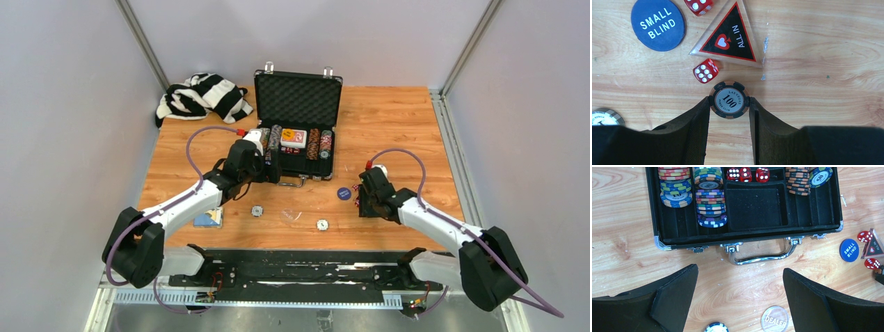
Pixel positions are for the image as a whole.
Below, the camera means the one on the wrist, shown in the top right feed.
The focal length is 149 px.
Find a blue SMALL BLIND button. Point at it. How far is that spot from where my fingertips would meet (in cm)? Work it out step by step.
Where the fingertips would meet: pixel (730, 100), depth ≈ 14.9 cm
Blue SMALL BLIND button: pixel (658, 24), depth ≈ 13.1 cm
Forward = object depth − fingertip depth = 13.1 − 14.9 = -1.8 cm
Right of the fingertips ≈ -6.4 cm
Down from the fingertips ≈ -7.0 cm
Straight-line distance = √(forward² + right² + down²) = √((-1.8)² + (-6.4)² + (-7.0)²) = 9.7 cm
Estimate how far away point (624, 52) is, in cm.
14.5
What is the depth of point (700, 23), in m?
0.133
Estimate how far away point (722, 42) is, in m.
0.136
